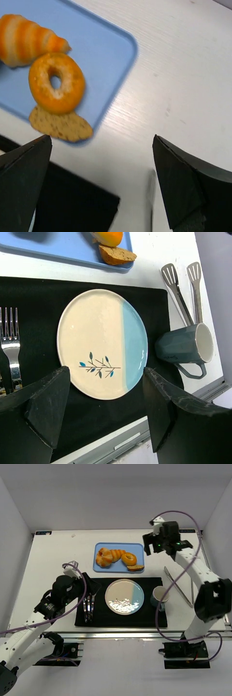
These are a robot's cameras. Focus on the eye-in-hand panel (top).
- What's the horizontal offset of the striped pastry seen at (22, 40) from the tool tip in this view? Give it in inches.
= 5.0 to the left
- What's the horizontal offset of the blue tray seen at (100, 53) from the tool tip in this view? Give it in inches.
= 0.4 to the left
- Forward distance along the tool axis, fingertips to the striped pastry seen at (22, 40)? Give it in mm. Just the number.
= 191
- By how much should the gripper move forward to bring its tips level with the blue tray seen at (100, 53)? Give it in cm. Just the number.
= 21.9
